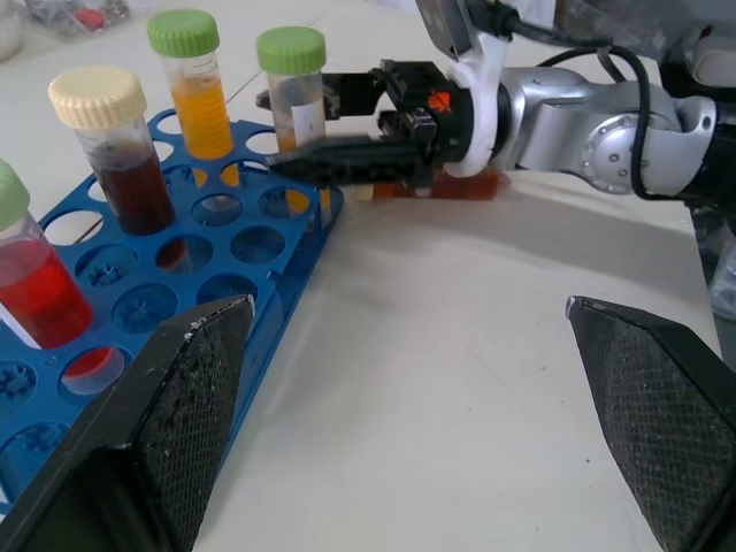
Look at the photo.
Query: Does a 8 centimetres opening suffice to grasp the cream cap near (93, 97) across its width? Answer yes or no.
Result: Yes.
